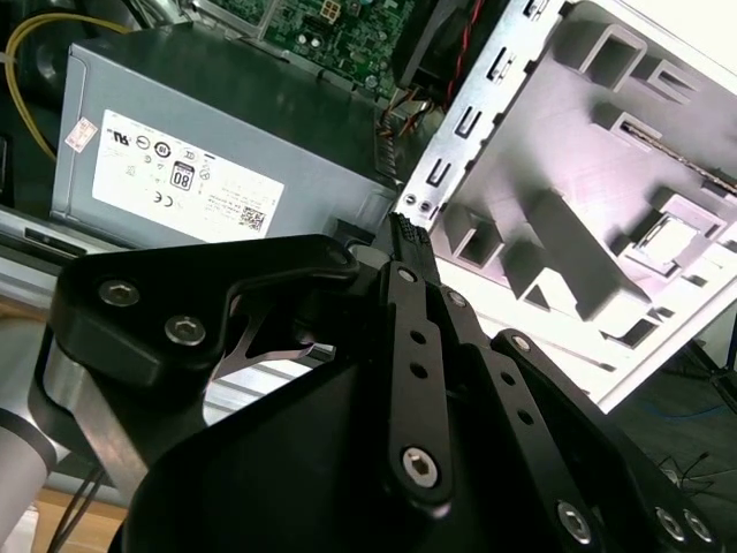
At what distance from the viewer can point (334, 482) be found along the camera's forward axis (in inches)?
2.54

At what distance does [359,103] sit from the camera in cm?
31.2

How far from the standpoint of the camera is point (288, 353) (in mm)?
118

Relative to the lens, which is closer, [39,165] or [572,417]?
[572,417]

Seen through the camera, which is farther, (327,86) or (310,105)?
(327,86)

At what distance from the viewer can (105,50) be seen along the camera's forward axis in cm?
17.9

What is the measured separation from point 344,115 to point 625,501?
233 mm

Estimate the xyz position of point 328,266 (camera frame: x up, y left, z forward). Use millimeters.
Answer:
(2, 9, 111)

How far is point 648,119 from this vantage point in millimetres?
328

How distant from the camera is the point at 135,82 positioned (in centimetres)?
17.7

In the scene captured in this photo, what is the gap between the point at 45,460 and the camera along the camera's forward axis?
392 mm

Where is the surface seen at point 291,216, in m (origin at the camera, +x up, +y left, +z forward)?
(0.026, 0.034, 0.207)

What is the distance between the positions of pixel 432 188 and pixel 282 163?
0.212 feet

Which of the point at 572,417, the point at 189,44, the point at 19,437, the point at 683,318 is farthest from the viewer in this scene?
the point at 683,318

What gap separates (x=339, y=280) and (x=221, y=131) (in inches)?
4.32

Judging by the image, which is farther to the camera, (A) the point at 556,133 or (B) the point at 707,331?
(B) the point at 707,331

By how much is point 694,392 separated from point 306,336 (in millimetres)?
2033

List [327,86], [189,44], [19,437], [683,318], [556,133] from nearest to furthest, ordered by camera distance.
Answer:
[189,44] < [327,86] < [556,133] < [19,437] < [683,318]

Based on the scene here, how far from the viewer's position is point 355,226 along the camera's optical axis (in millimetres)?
207

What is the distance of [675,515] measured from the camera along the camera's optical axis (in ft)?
0.258

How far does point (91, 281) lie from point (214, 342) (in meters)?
0.023

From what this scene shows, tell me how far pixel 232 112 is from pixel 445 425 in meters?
0.160

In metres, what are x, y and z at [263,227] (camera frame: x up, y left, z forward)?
(0.022, 0.048, 0.211)
